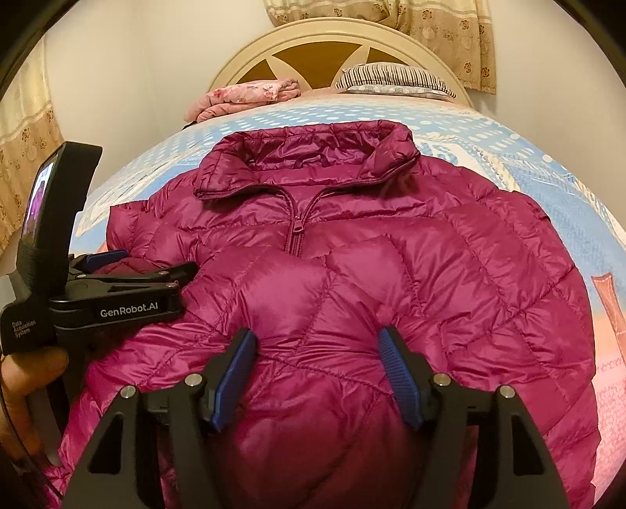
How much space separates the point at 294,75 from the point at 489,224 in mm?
1591

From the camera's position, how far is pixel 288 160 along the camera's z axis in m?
0.269

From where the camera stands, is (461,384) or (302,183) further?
(302,183)

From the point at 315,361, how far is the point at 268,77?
171.4cm

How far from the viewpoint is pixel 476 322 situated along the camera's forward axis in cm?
9.9

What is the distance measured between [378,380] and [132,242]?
249mm

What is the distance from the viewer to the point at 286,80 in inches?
39.63

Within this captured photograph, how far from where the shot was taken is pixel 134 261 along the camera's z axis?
0.163 m

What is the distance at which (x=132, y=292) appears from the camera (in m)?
0.100

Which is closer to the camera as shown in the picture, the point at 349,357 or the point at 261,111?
the point at 349,357

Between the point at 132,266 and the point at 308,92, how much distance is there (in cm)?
144.3

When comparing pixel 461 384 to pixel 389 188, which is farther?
pixel 389 188

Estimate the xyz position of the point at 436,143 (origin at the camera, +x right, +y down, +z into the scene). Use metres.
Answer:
(0.206, -0.215, 0.333)

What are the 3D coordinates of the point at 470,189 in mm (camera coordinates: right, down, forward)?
(143, -74, 181)

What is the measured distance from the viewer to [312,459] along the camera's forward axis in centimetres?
7.0

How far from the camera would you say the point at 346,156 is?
26.2 cm

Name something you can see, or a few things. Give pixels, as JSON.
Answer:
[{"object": "bed", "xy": [548, 172]}]

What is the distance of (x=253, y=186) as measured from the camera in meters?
0.193
